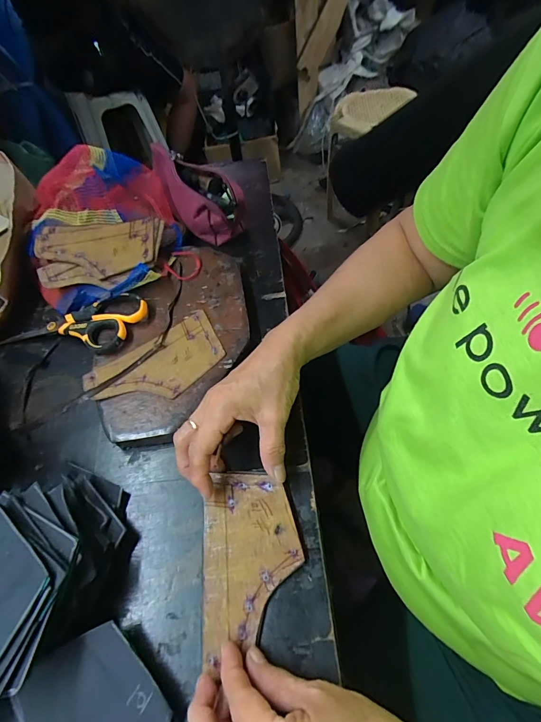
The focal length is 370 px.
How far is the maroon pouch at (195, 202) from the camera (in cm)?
56.0
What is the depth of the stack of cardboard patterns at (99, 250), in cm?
47.0
